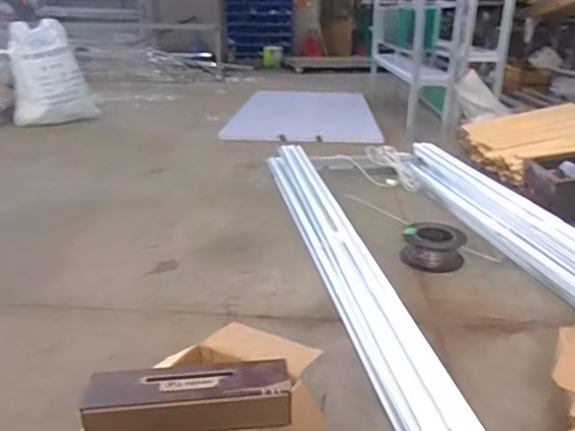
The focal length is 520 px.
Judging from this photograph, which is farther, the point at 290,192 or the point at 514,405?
the point at 290,192

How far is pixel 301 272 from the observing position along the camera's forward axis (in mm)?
1787

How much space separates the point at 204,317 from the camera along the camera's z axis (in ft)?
5.135

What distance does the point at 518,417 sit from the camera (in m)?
1.156

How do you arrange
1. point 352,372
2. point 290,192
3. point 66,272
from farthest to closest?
point 290,192
point 66,272
point 352,372

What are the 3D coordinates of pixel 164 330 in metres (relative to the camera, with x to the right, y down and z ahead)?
(-0.357, 0.334, 1.506)

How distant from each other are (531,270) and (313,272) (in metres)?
0.799

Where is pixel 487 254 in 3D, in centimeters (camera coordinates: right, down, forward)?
(80.7, 15.8, 204.9)

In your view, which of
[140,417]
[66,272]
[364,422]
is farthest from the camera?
[66,272]

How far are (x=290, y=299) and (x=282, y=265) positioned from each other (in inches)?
9.17

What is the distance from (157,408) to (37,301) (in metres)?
0.991

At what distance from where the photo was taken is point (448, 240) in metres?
1.863

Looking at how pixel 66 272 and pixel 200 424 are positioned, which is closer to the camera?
pixel 200 424

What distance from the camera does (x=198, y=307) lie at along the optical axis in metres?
1.606

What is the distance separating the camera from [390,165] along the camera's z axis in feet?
9.098

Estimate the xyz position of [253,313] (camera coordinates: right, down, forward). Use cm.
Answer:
(-10.2, 29.9, 157.4)

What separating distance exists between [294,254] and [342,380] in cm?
72.5

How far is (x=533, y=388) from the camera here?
123.5 cm

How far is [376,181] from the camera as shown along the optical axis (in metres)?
2.793

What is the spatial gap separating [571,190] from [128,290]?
1882mm

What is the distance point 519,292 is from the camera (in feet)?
5.604

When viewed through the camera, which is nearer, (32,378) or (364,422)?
(364,422)

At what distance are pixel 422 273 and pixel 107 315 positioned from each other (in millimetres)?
1070
